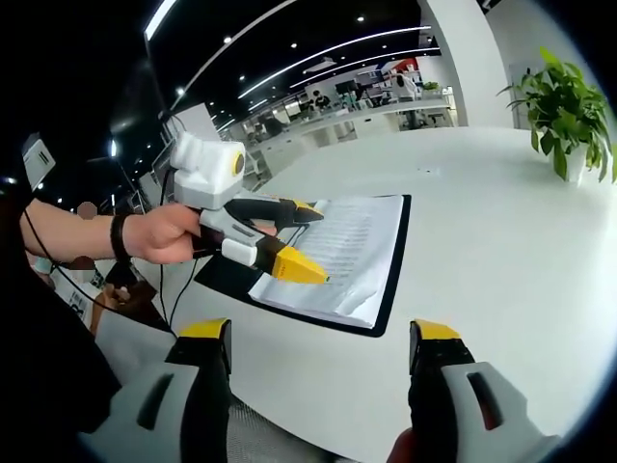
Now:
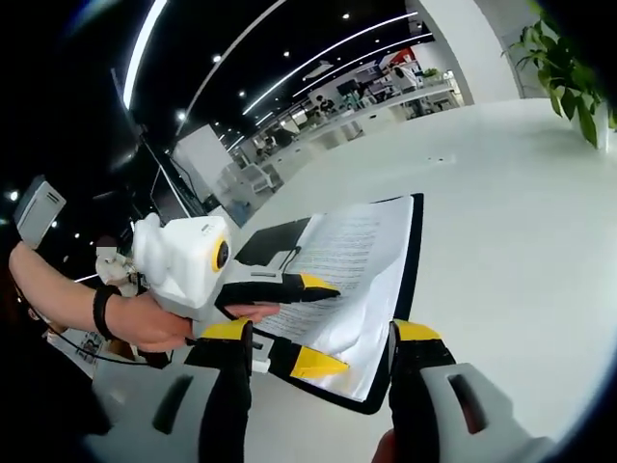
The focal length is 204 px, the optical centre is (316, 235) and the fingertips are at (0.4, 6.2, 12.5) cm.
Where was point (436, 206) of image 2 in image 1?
[422, 210]
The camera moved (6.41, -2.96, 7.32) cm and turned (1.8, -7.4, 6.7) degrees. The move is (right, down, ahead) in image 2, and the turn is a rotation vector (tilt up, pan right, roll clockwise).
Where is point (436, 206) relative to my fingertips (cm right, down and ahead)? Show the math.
Same point in image 1: (422, 210)
Lens distortion: too large to triangulate
Estimated depth ≈ 26.4 cm
Right of the camera ≈ 17.9 cm
Down from the camera ≈ -4.3 cm
From the fingertips = (right, down, depth) - fingertips = (17.9, -4.3, 26.4) - (0.4, 6.2, 12.5) = (17.5, -10.5, 13.9) cm
Between the fingers? no
